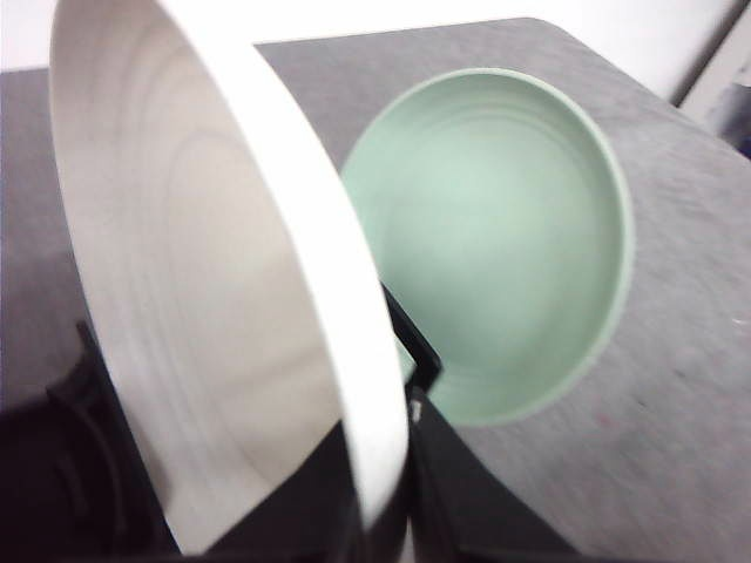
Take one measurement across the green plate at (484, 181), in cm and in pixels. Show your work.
Actual size ≈ 18.8 cm
Opposite edges: (439, 78), (569, 386)
Size in the image = √((569 - 439)² + (386 - 78)²) = 334 px
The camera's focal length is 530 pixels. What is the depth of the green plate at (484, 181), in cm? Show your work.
Depth = focal length · actual size / size in the image = 530 · 18.8 / 334 = 29.8 cm
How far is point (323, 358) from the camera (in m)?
0.148
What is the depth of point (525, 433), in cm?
36.4
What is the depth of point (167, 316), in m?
0.215
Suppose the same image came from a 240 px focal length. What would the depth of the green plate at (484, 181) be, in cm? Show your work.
Depth = focal length · actual size / size in the image = 240 · 18.8 / 334 = 13.5 cm
